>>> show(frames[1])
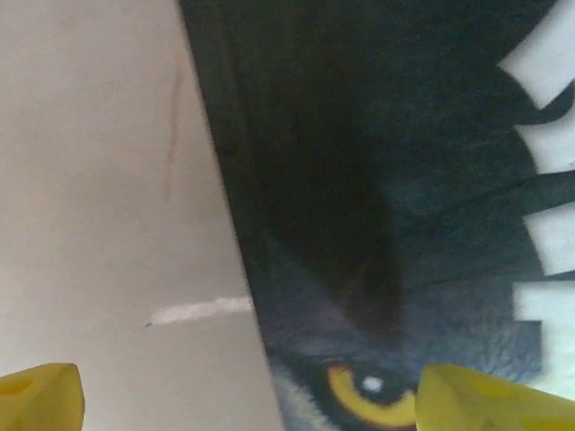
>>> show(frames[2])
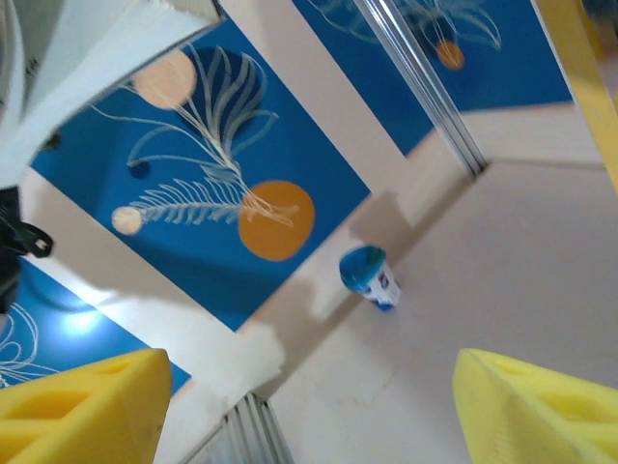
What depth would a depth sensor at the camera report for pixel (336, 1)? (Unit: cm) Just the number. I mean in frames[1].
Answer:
8.0
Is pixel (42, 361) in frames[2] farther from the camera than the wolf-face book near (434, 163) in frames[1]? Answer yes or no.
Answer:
Yes
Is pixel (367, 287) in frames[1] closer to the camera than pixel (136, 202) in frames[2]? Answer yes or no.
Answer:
Yes
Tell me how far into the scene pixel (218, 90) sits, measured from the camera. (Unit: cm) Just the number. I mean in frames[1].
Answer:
9.1
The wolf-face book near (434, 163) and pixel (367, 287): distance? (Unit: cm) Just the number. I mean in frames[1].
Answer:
2.8
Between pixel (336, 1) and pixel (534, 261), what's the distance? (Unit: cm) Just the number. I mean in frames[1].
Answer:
5.7
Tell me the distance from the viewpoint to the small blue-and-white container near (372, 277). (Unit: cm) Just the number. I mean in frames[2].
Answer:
66.9
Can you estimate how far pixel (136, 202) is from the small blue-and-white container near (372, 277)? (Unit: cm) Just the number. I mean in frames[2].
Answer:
43.6
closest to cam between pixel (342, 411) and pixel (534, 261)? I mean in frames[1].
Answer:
pixel (534, 261)
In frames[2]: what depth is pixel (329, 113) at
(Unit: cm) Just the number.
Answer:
74.8
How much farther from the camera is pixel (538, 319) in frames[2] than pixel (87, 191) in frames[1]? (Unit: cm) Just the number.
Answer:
40.5
